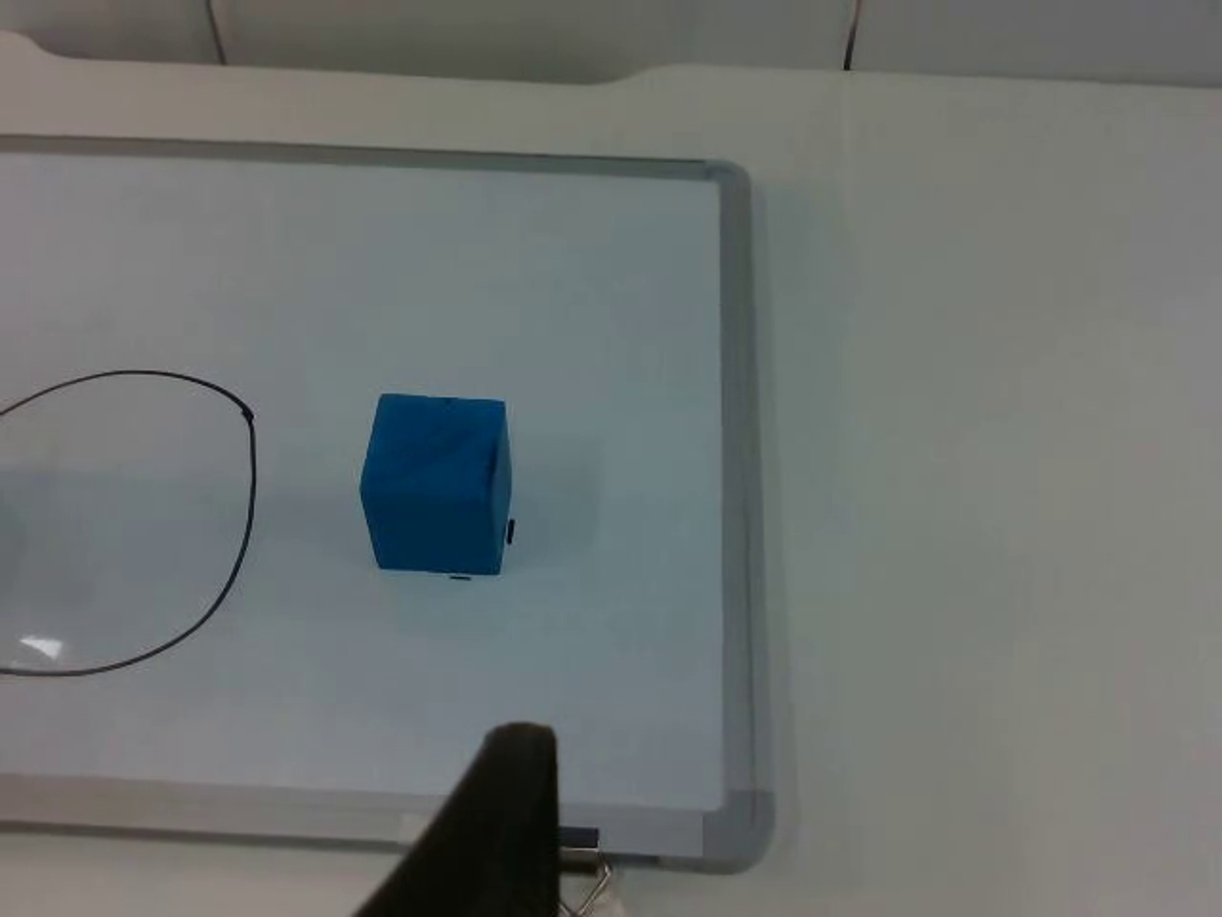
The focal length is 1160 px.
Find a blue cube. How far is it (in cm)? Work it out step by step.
Position in the image: (438, 482)
Endpoints: (432, 572), (442, 399)
Apparent size = sqrt((442 - 432)**2 + (572 - 399)**2) = 173 px
Actual size ~ 6.8 cm
Depth = focal length * actual size / apparent size = 1160 * 6.8 / 173 = 45.6 cm
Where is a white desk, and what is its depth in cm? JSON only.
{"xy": [993, 478], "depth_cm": 50.0}
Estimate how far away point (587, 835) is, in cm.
39.1
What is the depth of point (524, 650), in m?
0.440
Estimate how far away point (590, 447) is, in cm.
50.6
